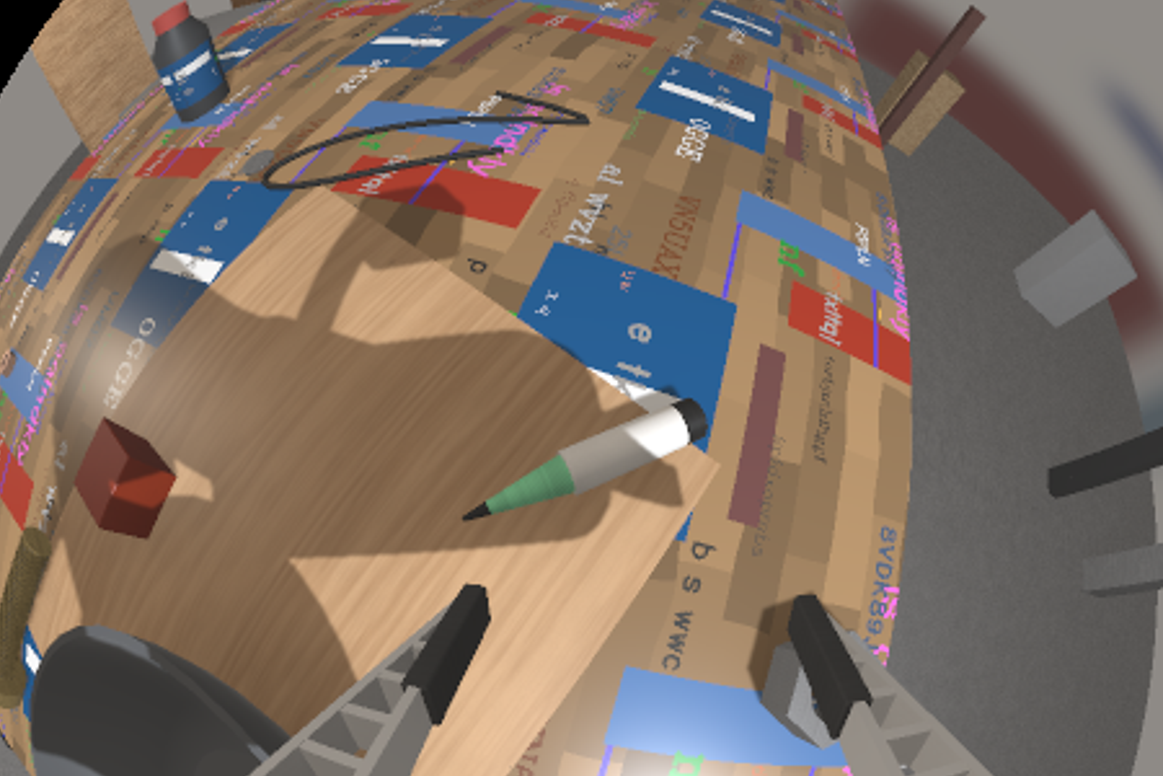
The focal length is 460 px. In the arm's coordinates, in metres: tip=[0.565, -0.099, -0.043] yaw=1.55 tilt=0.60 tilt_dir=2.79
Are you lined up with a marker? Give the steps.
Marker: pixel (603, 456)
Spot straight below the gripper: (609, 604)
Offset right in the image ≈ -0.006 m
Offset up in the image ≈ 0.046 m
Image right, in the arm's axes = (cos(yaw), sin(yaw)) = (cos(1.55), sin(1.55)) = (0.021, 1.000)
Image up, in the arm's axes = (-sin(yaw), cos(yaw)) = (-1.000, 0.021)
Move = offset right * image right + offset up * image up = -0.006 * (0.021, 1.000) + 0.046 * (-1.000, 0.021) = (-0.046, -0.005) m
Goal = tip + move = (0.565, -0.099) + (-0.046, -0.005) = (0.519, -0.104) m
Length of the move = sqrt((-0.046)^2 + (-0.005)^2) = 0.046 m
Lined up (within 0.02 m)? 0.046 >= 0.02, so no
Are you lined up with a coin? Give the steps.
Coin: pixel (257, 161)
Spot straight below the gripper: (609, 604)
Offset right in the image ≈ -0.224 m
Offset up in the image ≈ 0.207 m
Image right, in the arm's axes = (cos(yaw), sin(yaw)) = (cos(1.55), sin(1.55)) = (0.021, 1.000)
Image up, in the arm's axes = (-sin(yaw), cos(yaw)) = (-1.000, 0.021)
Move = offset right * image right + offset up * image up = -0.224 * (0.021, 1.000) + 0.207 * (-1.000, 0.021) = (-0.212, -0.220) m
Goal = tip + move = (0.565, -0.099) + (-0.212, -0.220) = (0.353, -0.319) m
Length of the move = sqrt((-0.212)^2 + (-0.220)^2) = 0.306 m
Lined up (within 0.02 m)? 0.306 >= 0.02, so no
